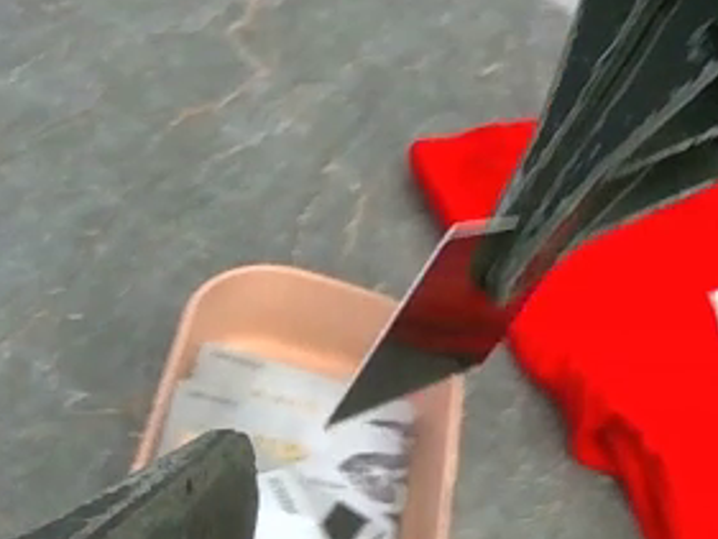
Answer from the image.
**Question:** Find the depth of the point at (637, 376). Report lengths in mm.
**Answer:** 478

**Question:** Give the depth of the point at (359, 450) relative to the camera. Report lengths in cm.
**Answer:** 41.8

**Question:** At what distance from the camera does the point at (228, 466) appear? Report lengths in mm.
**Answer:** 142

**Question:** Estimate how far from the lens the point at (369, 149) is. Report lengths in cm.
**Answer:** 58.0

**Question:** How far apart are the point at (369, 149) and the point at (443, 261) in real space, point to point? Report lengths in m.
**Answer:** 0.333

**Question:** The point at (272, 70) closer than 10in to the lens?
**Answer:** No

